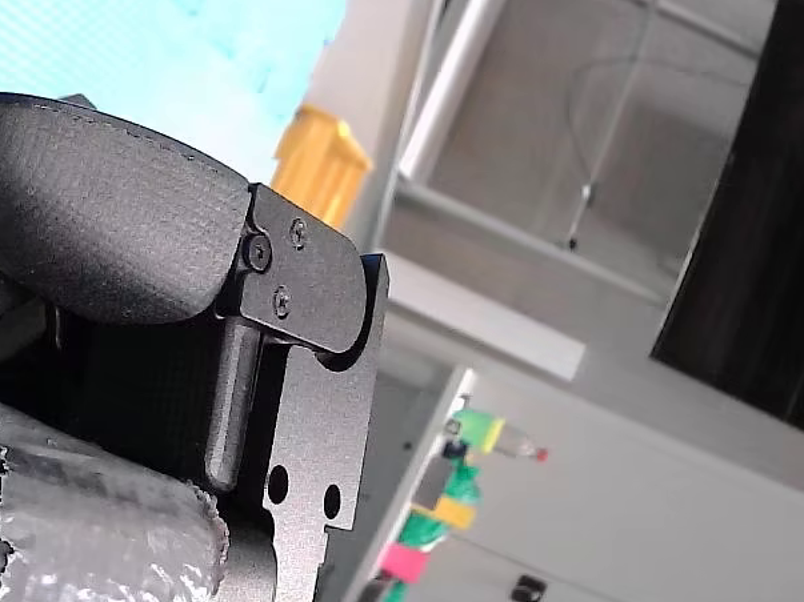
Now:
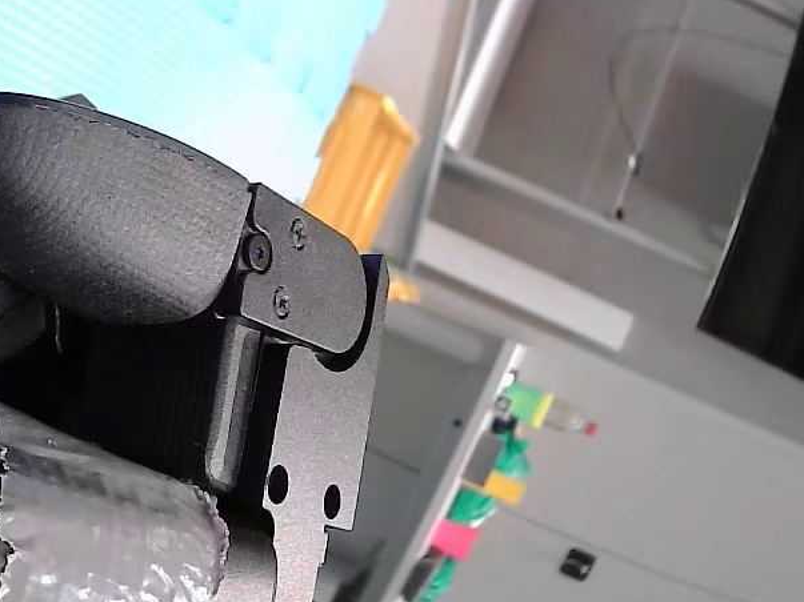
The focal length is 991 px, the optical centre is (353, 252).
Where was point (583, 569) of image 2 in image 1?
[534, 595]
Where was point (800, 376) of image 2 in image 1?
[755, 405]
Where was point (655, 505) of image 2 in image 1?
[606, 533]
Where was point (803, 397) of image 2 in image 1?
[758, 427]
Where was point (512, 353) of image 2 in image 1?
[462, 378]
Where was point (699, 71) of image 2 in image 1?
[656, 102]
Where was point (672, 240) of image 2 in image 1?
[625, 270]
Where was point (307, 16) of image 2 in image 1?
[270, 16]
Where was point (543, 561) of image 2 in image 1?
[493, 587]
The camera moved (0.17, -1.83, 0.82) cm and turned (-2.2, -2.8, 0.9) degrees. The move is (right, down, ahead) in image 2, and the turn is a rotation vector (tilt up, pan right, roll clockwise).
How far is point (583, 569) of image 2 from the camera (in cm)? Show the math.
Match in image 1: (534, 595)
Lens distortion: too large to triangulate
Depth by eye ≈ 148.5 cm
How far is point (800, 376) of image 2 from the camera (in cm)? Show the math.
Match in image 1: (755, 405)
Lens distortion: too large to triangulate
Depth by eye ≈ 143.3 cm
